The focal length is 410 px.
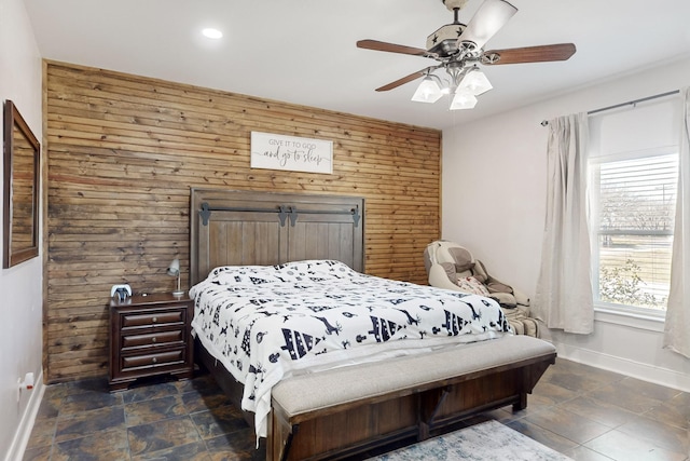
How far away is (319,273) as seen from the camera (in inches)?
161

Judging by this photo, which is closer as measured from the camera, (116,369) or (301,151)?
(116,369)

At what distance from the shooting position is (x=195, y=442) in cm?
242

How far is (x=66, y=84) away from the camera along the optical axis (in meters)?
3.38

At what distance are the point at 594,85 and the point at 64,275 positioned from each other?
5011 mm

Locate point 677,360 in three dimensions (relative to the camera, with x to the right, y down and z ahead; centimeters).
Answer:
(268, 104, 328)

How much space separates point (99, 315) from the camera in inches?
138

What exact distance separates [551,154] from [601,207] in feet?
2.28

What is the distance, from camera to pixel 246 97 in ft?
13.6

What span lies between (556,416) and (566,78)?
9.31 feet

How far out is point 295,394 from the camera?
194 cm

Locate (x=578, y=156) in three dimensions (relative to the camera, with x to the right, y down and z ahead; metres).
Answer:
(2.23, -0.71, 3.90)

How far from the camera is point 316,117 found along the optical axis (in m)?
4.60

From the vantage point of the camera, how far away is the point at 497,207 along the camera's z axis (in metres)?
4.82

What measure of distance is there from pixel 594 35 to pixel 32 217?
4.00 meters

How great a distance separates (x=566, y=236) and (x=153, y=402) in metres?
3.86

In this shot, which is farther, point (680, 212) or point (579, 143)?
point (579, 143)

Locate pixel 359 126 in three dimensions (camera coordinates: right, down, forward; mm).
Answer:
(175, -1247, 4906)

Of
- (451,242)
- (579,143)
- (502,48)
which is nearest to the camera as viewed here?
(502,48)

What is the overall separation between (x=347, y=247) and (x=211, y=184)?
1644 mm

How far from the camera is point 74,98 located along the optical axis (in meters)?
3.41

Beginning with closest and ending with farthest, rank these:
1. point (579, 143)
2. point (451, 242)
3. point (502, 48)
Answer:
point (502, 48)
point (579, 143)
point (451, 242)

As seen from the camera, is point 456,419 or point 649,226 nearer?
point 456,419
